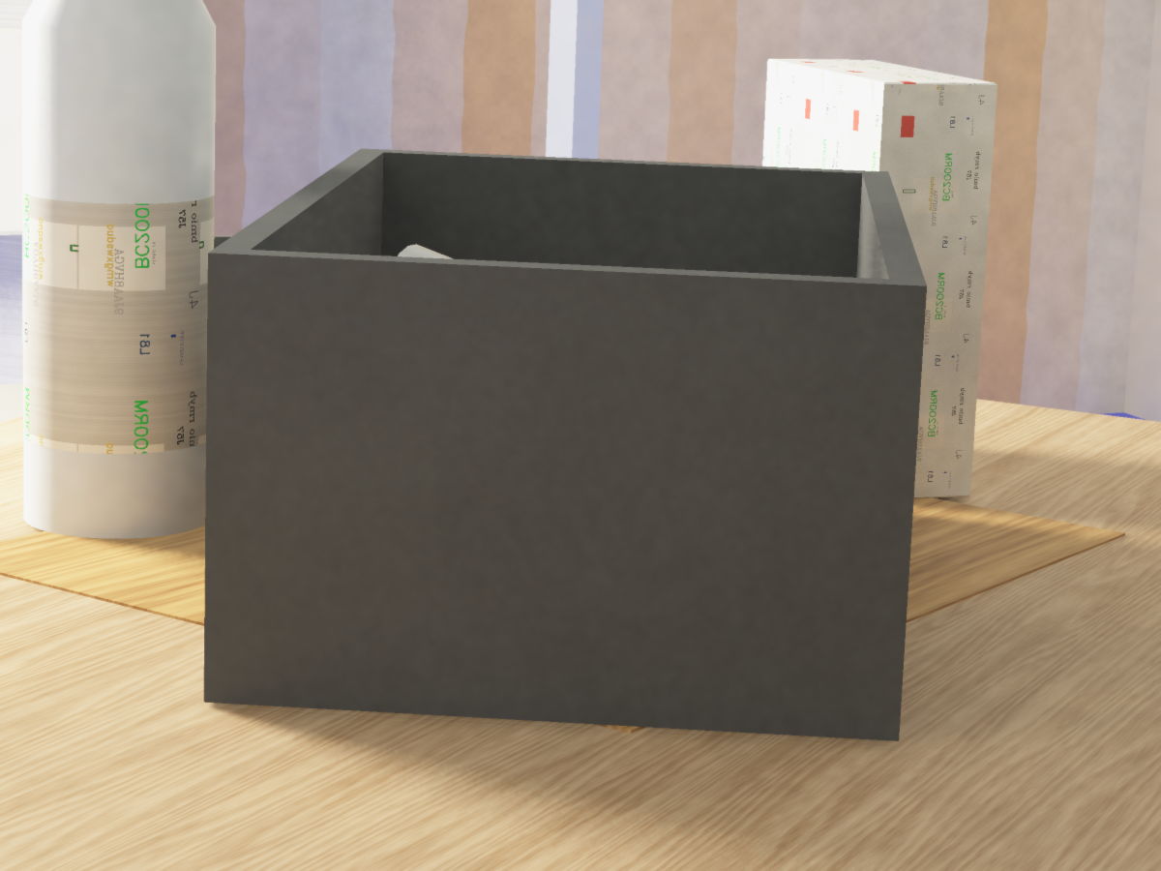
Are the camera and point (385, 248) separated by more than 90 cm?
Answer: yep
Which has more distance from the camera: point (785, 463) or point (504, 253)?
Answer: point (504, 253)
Could you check which is nearer to the camera, point (310, 165) or point (520, 597)?
Answer: point (520, 597)
Kindly provide the distance between point (381, 345) and point (385, 248). Give it in cm.
Answer: 37.1 cm
